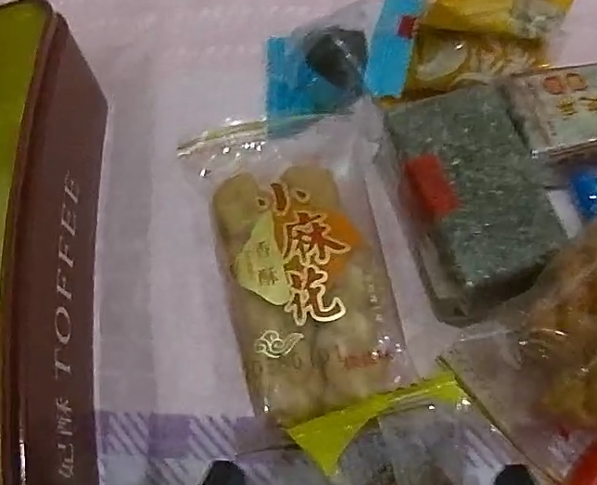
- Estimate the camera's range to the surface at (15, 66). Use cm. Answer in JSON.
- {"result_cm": 17.9}
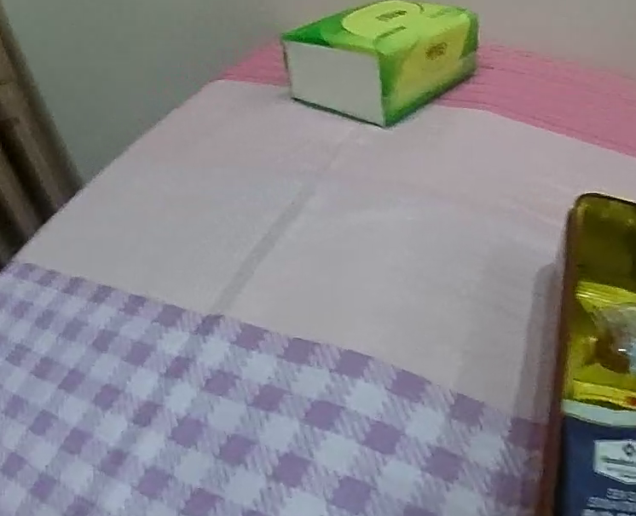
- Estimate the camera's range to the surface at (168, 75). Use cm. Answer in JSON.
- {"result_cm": 68.3}
